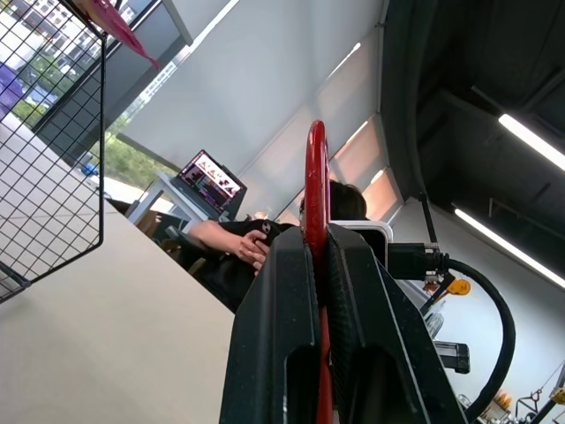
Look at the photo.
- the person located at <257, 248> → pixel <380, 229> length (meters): 0.77
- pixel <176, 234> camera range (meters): 1.06
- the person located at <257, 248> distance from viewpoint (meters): 0.94
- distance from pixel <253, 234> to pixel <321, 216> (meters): 0.88
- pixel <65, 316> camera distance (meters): 0.29
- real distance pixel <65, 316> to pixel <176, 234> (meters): 0.78
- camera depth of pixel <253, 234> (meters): 0.96
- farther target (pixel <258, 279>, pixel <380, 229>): pixel <380, 229>
